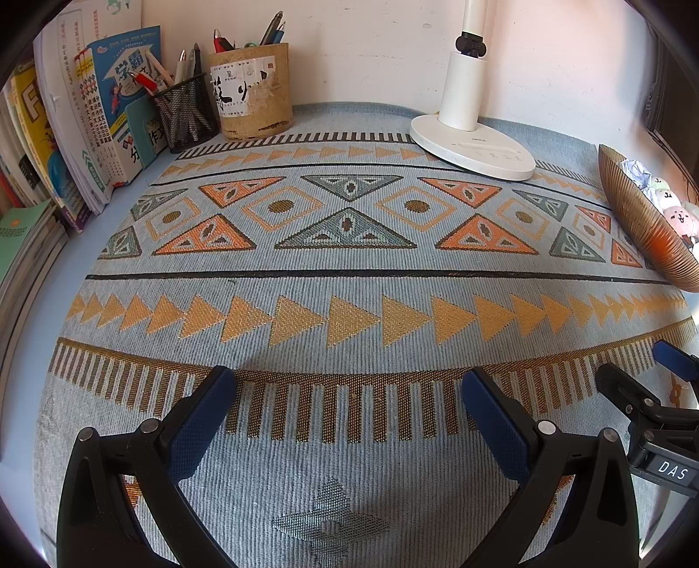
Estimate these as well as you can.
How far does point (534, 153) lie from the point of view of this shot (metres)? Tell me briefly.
Close to 0.285 m.

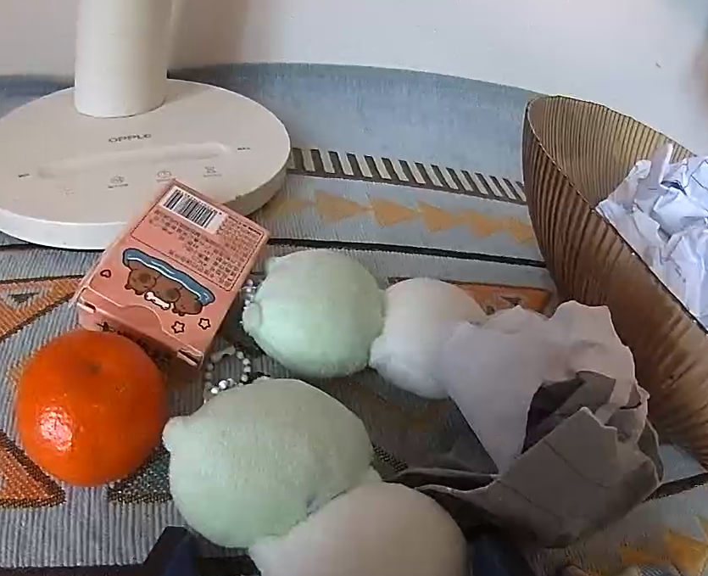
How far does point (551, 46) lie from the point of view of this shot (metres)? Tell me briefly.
Close to 0.344 m.

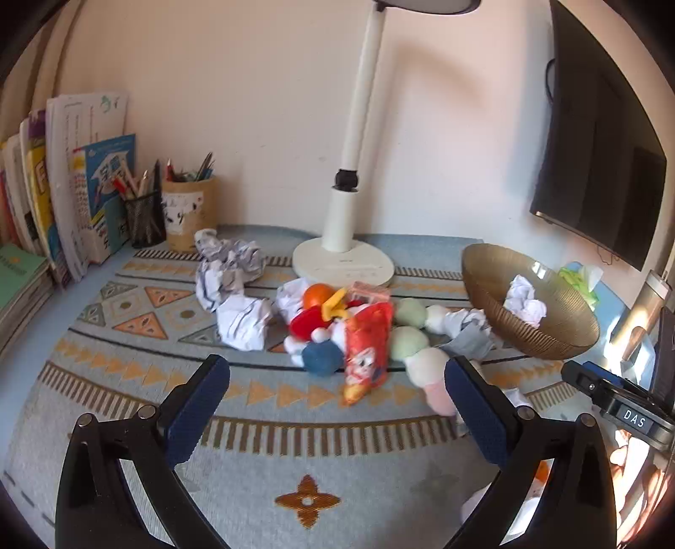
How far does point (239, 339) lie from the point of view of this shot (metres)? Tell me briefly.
Close to 0.225 m.

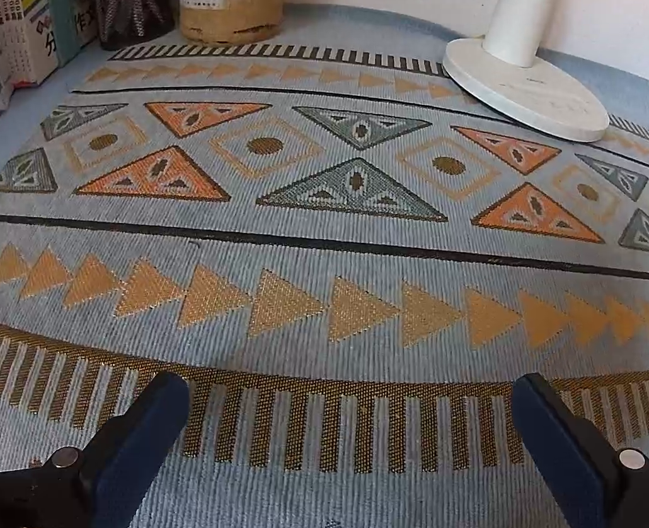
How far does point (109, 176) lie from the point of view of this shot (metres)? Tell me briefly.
Close to 0.174 m.

